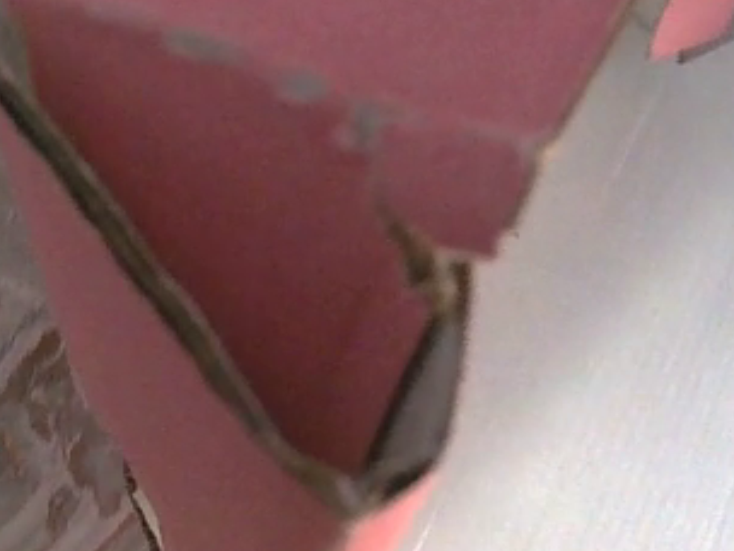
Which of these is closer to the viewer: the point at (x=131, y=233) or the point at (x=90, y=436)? The point at (x=131, y=233).
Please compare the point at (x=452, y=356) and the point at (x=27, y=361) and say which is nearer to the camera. The point at (x=452, y=356).
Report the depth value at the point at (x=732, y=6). 0.240m.
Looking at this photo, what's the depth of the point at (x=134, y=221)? 0.050m.
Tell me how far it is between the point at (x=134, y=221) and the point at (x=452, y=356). 0.018m.
